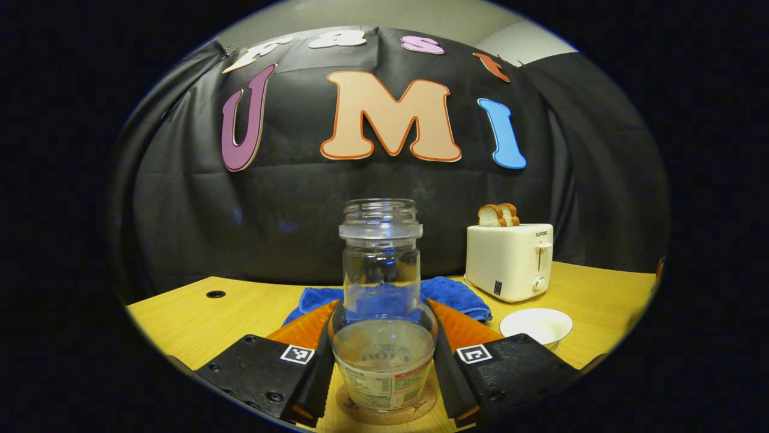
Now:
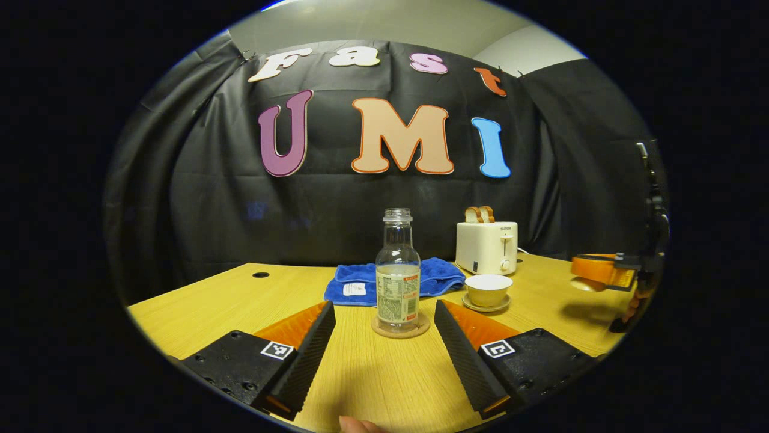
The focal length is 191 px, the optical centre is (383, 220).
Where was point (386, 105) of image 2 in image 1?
[370, 78]
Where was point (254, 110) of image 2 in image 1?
[221, 100]
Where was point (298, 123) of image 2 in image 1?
[256, 102]
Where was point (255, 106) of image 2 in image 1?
[223, 96]
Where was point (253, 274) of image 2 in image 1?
[207, 293]
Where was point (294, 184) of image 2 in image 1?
[253, 180]
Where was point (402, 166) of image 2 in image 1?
[392, 150]
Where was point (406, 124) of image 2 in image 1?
[396, 99]
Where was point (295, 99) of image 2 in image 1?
[258, 77]
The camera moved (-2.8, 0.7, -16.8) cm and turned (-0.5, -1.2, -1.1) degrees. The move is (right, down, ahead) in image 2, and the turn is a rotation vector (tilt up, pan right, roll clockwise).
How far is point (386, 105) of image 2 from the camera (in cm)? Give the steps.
Match in image 1: (370, 78)
Lens distortion: too large to triangulate
Estimated depth ≈ 56.3 cm
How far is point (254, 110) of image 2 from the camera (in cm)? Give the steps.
Match in image 1: (221, 100)
Lens distortion: too large to triangulate
Estimated depth ≈ 51.1 cm
